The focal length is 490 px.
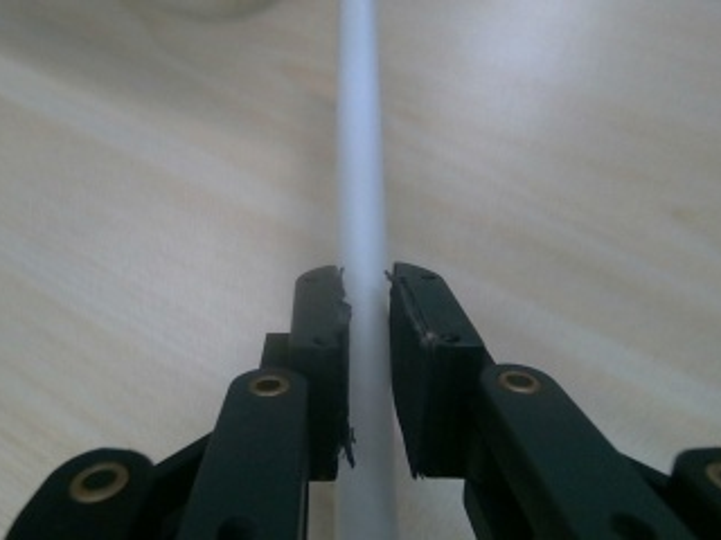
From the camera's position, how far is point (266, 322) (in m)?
0.133

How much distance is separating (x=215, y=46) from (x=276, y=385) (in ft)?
0.536

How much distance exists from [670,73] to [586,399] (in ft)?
0.440

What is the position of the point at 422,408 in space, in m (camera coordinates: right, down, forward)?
(0.009, 0.021, 0.077)

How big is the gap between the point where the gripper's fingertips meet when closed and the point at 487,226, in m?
0.059

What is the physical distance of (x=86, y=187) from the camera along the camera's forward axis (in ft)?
0.498

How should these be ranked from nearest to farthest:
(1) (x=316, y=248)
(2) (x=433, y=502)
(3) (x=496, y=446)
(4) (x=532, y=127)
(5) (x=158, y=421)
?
(3) (x=496, y=446), (2) (x=433, y=502), (5) (x=158, y=421), (1) (x=316, y=248), (4) (x=532, y=127)

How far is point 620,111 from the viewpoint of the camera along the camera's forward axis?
0.178m

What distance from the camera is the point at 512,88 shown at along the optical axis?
0.596 ft

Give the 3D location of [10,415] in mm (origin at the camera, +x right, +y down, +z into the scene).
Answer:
(-90, 37, 117)

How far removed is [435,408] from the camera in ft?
0.250

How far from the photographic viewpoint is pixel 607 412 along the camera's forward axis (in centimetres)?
12.7

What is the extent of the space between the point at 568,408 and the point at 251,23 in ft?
0.619

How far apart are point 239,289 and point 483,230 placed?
7.4 cm

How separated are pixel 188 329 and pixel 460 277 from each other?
3.07 inches

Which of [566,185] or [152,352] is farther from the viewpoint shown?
[566,185]

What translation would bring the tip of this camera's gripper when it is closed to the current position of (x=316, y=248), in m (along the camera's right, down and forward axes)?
(-0.012, -0.013, 0.033)

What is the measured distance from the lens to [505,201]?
0.157m

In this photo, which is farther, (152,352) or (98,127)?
(98,127)

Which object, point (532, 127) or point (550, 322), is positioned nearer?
point (550, 322)

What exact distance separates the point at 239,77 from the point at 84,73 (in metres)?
0.060

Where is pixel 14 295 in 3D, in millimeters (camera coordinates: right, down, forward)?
(-100, 8, 133)

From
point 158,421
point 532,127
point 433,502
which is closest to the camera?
point 433,502

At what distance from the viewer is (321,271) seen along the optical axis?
10.8cm

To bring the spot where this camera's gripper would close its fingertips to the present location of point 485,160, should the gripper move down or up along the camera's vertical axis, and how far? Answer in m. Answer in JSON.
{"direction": "up", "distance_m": 0.042}

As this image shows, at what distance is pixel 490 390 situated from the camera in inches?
2.74

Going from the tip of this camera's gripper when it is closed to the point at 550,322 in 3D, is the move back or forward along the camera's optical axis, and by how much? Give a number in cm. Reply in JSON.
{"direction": "forward", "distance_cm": 2.5}
